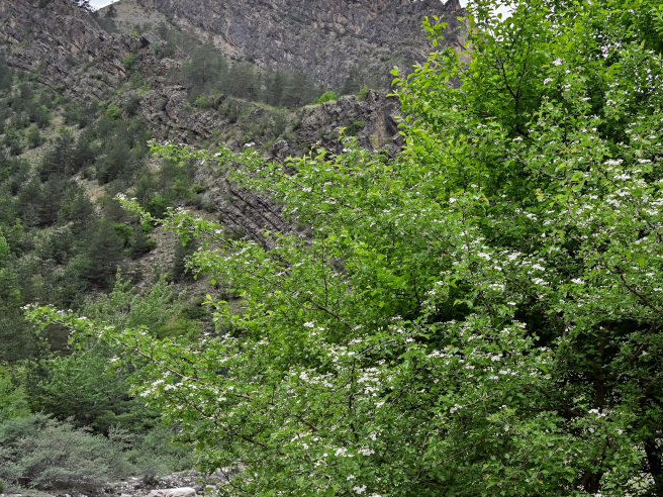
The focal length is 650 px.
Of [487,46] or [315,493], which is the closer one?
[315,493]

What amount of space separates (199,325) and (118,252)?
65.6ft

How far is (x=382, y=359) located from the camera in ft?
20.0

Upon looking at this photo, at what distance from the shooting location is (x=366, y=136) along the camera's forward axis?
252 feet

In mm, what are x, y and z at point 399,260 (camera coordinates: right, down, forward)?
(736, 127, 6908)

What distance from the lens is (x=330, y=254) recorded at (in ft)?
25.1

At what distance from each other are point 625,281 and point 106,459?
29.0m

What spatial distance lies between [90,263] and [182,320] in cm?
1885

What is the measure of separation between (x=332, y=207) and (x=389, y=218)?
1377mm

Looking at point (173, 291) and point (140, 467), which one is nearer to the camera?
point (140, 467)

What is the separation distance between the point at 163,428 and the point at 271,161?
100ft

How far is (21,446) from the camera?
27346mm

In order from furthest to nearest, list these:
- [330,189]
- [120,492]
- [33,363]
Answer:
[33,363], [120,492], [330,189]

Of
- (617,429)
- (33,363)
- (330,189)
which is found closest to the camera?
(617,429)

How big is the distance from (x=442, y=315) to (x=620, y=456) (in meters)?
2.66

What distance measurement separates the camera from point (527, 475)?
4.64 meters

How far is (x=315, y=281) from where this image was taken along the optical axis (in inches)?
285

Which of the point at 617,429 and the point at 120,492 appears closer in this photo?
the point at 617,429

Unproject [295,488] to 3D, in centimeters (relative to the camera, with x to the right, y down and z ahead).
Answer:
(-29, 198, 530)

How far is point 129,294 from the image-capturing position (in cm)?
5869

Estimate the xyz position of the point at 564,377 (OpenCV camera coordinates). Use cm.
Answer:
(225, 125, 596)

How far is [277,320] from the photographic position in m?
7.52

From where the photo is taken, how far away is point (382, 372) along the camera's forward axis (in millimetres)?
5078
